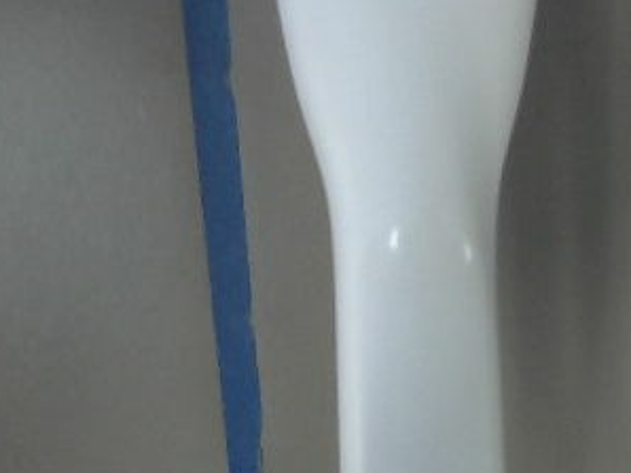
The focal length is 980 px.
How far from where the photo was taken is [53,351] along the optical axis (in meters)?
0.244

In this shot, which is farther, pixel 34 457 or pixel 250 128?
pixel 34 457

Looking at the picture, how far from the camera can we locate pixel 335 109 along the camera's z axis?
0.137 metres

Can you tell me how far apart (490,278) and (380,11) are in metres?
0.040

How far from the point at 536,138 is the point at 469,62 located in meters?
0.105

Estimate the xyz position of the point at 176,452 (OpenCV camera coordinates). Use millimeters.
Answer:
(-36, 56, 254)

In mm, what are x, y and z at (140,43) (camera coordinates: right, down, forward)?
(-39, -43, 223)

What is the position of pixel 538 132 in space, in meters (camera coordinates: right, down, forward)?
(0.053, -0.025, 0.234)

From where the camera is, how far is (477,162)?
0.135m

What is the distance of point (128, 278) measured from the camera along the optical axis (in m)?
0.239

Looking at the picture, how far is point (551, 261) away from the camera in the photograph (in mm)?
244

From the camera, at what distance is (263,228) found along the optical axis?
0.778 feet

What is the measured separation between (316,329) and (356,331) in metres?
0.111

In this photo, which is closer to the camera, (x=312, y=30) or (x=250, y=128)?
(x=312, y=30)

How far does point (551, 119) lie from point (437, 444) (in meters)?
0.123

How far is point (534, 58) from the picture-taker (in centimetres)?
22.9

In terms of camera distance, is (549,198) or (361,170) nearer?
(361,170)

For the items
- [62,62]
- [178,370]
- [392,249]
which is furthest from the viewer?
[178,370]

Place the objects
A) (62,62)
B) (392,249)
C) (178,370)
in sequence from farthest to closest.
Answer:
(178,370) → (62,62) → (392,249)

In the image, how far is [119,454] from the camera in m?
0.253

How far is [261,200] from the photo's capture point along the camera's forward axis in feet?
0.771

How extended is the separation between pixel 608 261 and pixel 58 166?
0.136 meters
